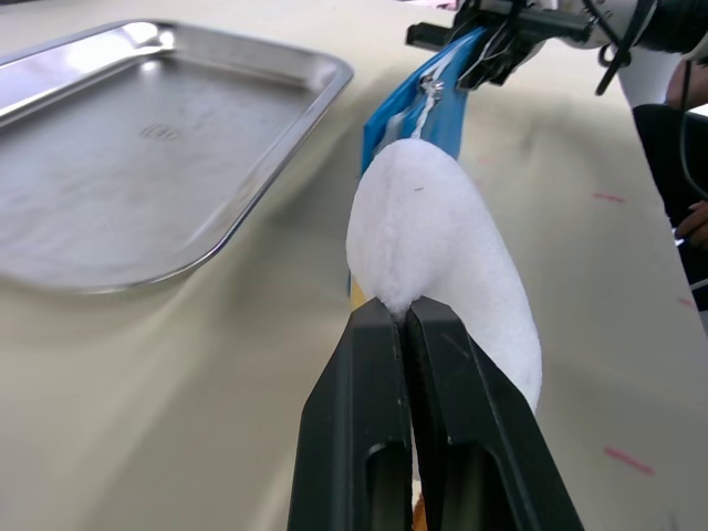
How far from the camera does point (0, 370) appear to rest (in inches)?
5.75

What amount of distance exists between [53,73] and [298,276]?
0.262 meters

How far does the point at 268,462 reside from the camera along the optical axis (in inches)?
5.28

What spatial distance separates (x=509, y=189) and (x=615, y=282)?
0.089 m

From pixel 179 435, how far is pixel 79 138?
0.228 m

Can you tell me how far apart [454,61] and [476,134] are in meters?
0.127

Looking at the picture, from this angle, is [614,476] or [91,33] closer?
[614,476]

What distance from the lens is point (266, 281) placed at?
0.630 feet

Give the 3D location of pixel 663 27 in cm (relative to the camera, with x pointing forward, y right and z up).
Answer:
(30.9, 22.1, 17.0)

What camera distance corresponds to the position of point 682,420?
0.536ft

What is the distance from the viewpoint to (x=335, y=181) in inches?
10.18

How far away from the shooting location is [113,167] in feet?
0.836

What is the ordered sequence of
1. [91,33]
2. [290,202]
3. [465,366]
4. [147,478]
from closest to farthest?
[465,366] → [147,478] → [290,202] → [91,33]

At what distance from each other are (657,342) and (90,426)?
22.6 cm

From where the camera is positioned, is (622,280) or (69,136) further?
(69,136)

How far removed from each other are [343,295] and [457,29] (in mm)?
199

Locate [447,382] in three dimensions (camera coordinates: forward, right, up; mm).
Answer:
(65, 14, -18)

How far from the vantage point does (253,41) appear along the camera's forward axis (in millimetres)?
380

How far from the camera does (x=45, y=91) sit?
0.302m

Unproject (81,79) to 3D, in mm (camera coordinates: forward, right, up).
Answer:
(329, -209, 141)

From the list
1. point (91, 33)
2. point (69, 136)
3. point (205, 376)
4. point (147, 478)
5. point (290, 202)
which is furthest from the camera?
point (91, 33)

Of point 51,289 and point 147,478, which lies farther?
point 51,289

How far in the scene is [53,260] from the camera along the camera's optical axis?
191mm
